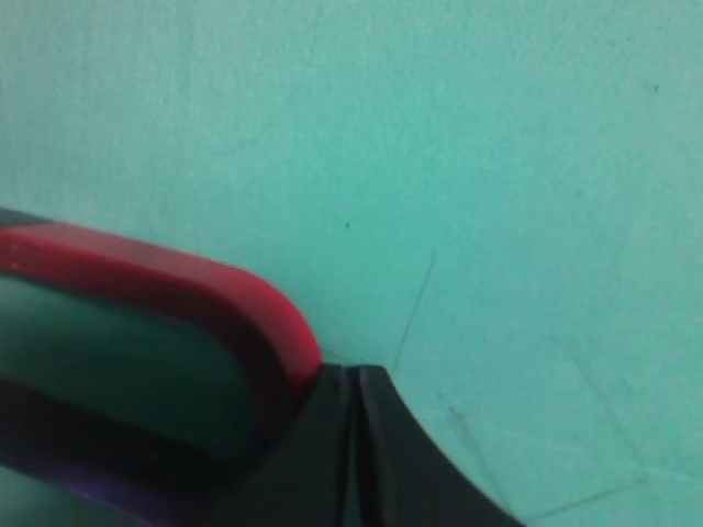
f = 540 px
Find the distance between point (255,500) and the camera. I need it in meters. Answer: approx. 0.067 m
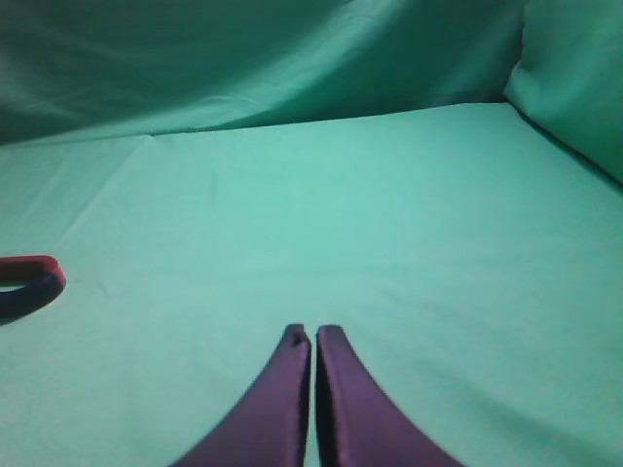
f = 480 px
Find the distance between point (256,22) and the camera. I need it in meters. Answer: approx. 0.599 m
